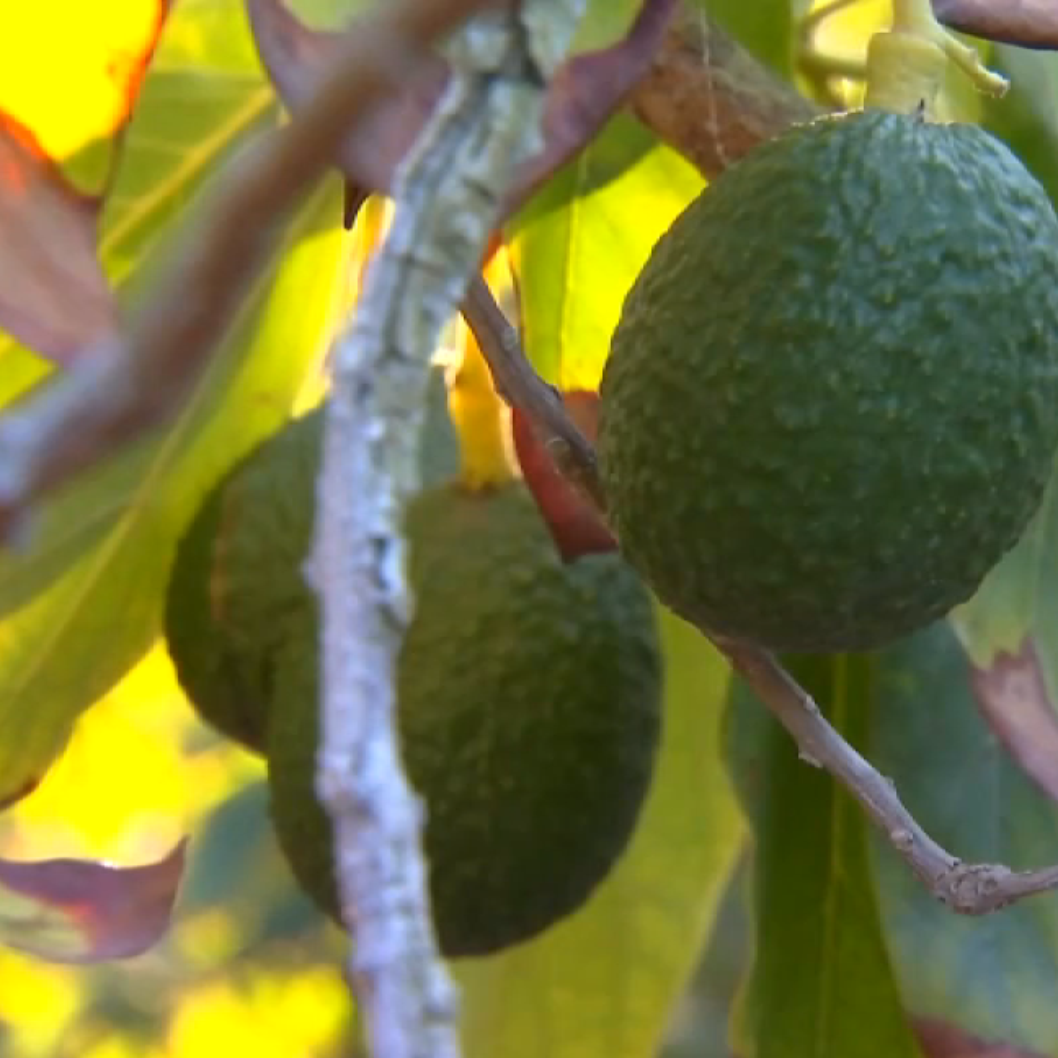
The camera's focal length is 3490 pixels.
The estimated depth of the drooping leaf at (1042,671) from the camera is 68.5 centimeters.
Measured from the camera, the avocado fruit cluster at (462,684) is 67.7 centimeters away.
The picture puts the avocado stem at (479,425) at a depth of 71.6 centimeters.
A straight line from the avocado fruit cluster at (462,684) to the avocado at (838,381) would be 14.9 centimeters long.
Between point (982,257) and point (471,804), the object deeper in the scene is point (471,804).
The 3D distance between the avocado stem at (479,425) and the drooping leaf at (1042,671) comes to 12.8 centimeters.
The depth of point (936,699) is 73.3 centimeters.
The camera depth at the avocado at (838,381) is 55.8 centimeters.
